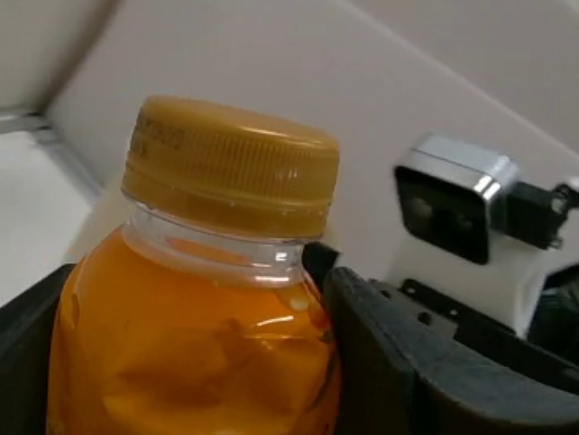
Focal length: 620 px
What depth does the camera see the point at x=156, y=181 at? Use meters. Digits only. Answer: 0.106
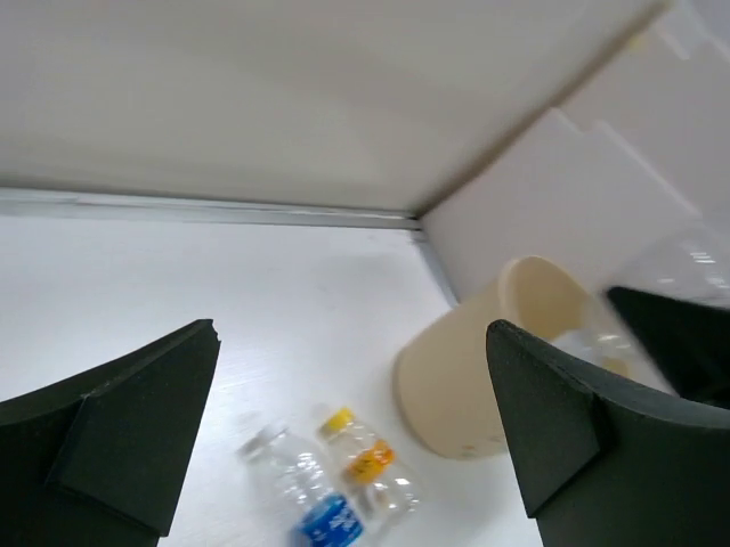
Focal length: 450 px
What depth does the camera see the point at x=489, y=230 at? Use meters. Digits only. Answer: 0.881
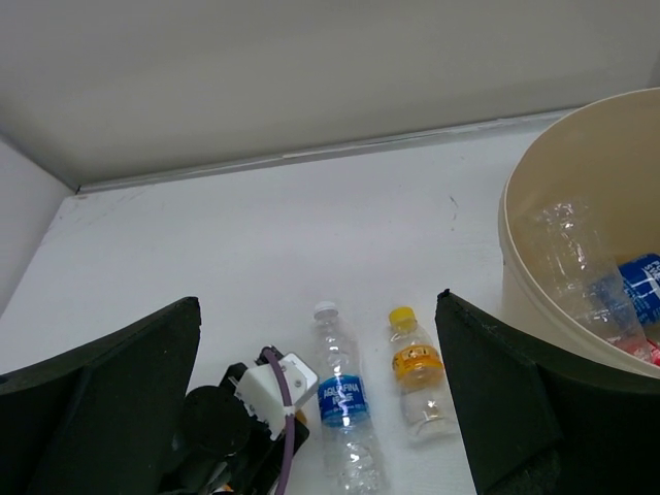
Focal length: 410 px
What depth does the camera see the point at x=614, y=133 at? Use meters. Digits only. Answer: 0.340
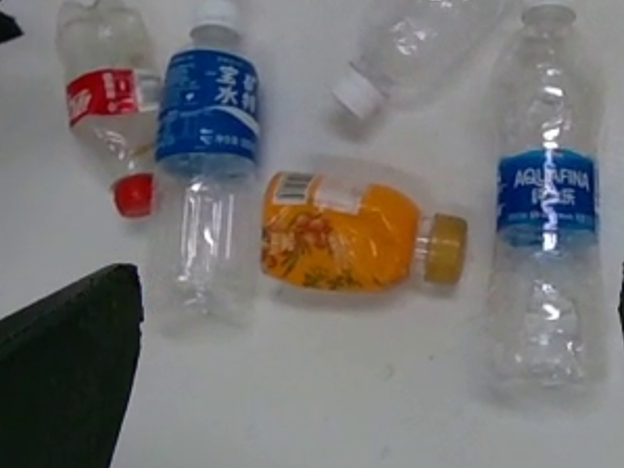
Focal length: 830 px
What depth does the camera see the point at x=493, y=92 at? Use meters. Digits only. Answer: 0.503
